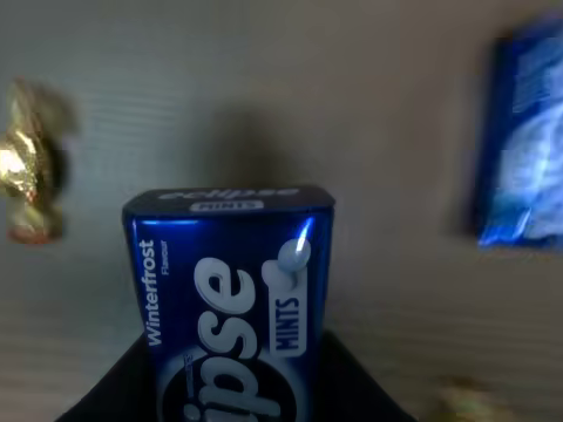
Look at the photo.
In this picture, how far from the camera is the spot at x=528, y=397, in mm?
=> Estimated at 174 millimeters.
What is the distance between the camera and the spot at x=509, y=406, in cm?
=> Around 17.3 centimeters.
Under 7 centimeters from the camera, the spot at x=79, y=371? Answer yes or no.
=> no
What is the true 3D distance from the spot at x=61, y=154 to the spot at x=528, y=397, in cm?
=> I'd say 21.4 centimeters.
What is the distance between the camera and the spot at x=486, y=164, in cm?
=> Roughly 14.8 centimeters.
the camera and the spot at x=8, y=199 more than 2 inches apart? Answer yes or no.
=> yes
